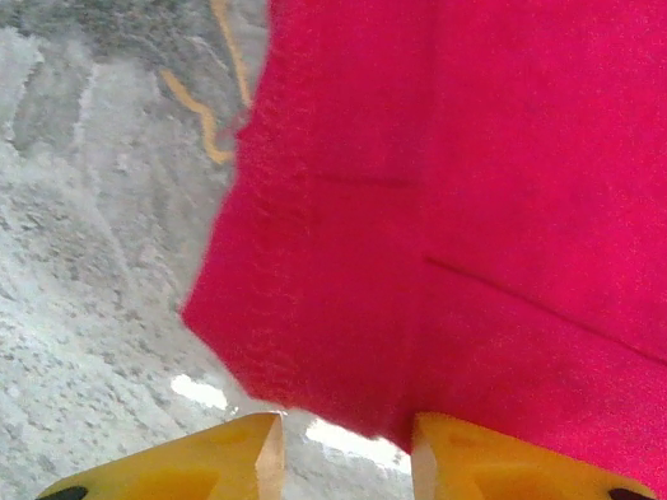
The distance between the lens and the inside-out t-shirt @ (x=499, y=176) is 3.7 inches.
As the crow flies, the crinkled grey table cover @ (x=54, y=277) to the orange squiggle @ (x=208, y=117) is 1.8 inches.
Measured in 3D, the distance from the inside-out t-shirt @ (x=499, y=176) to pixel (x=346, y=374) is 2.0 inches.
Relative to the camera, pixel (x=589, y=272) sits at a depth of 3.8 inches.
The distance between the lens and pixel (x=205, y=358) is 4.2 inches.
From where the picture was taken, the crinkled grey table cover @ (x=54, y=277) is about 4.1 inches away.
Between pixel (x=205, y=111) and pixel (x=490, y=494), the one that comes first in depth is pixel (x=490, y=494).
